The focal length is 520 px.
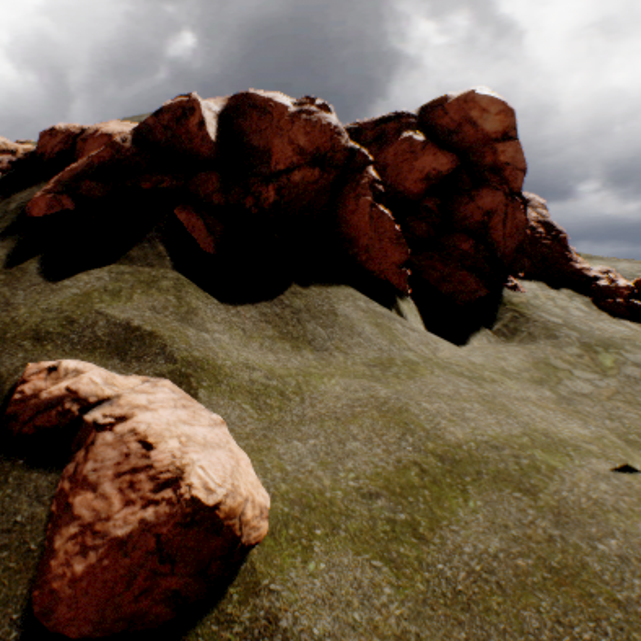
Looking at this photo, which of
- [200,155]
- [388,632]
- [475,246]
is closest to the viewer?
[388,632]

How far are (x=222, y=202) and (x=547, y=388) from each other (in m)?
10.0

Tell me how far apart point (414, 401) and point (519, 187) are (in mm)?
16516

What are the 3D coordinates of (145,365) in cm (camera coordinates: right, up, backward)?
(-319, -79, -911)

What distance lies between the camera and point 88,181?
13741mm

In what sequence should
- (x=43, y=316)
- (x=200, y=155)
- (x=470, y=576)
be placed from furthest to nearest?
(x=200, y=155)
(x=43, y=316)
(x=470, y=576)

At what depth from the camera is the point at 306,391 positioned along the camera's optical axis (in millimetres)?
9974

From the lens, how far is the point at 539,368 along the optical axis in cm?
1607

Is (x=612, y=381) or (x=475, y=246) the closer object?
(x=612, y=381)

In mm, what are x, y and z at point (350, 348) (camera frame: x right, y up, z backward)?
(616, -619, -12317)

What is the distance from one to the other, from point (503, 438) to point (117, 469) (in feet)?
22.4

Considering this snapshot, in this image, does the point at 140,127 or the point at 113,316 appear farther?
the point at 140,127

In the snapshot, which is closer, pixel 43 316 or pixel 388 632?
pixel 388 632

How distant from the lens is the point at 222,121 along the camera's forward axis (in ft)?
52.2

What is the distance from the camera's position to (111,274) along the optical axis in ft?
37.7

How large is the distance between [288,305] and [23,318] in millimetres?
5900

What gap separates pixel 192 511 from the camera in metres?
5.91

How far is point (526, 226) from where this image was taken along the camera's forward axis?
969 inches

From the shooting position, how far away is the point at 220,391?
8.95m

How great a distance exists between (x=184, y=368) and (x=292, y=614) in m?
4.55

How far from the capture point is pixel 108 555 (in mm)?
5683

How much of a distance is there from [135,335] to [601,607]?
810 cm

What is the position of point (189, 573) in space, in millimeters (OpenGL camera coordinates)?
(-1459, -2742, -5699)
